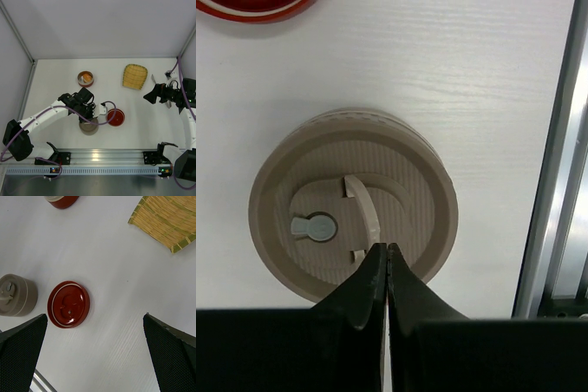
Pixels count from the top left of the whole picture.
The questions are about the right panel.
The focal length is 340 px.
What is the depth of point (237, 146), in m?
0.228
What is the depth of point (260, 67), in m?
0.209
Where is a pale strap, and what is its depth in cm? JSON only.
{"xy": [363, 209], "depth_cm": 16.9}
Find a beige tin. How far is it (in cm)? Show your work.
Position in the image: (422, 235)
Edge pixels: (249, 219), (452, 183)
Span in the image = sqrt((452 - 249)^2 + (219 - 183)^2) = 206 px
Real span ≈ 11.1 cm
Depth = focal length * real span / span in the image = 340 * 11.1 / 206 = 18.3 cm
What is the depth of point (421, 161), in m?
0.174
